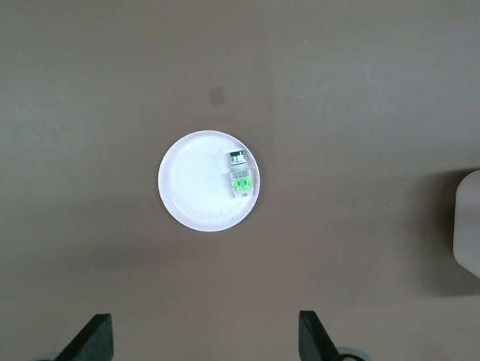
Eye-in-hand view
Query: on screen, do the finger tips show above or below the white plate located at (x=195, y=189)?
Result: below
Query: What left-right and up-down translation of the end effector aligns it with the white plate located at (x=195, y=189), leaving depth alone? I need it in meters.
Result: left 0.051 m, up 0.043 m
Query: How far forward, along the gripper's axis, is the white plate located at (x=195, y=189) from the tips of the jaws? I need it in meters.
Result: 0.432 m
